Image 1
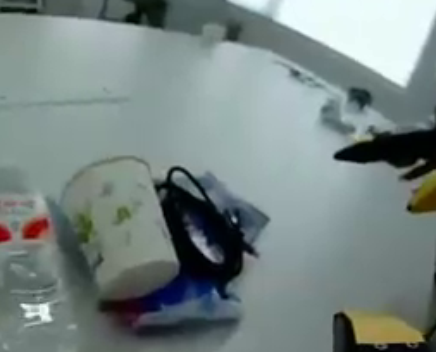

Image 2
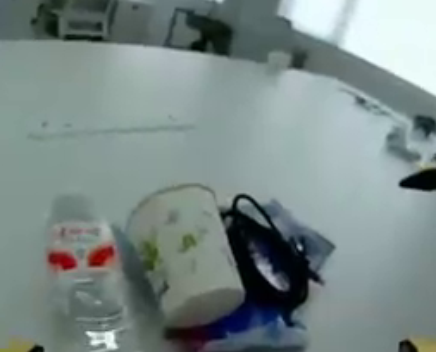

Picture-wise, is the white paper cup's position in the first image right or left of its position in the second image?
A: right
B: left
B
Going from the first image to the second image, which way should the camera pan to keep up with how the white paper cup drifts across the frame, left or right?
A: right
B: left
A
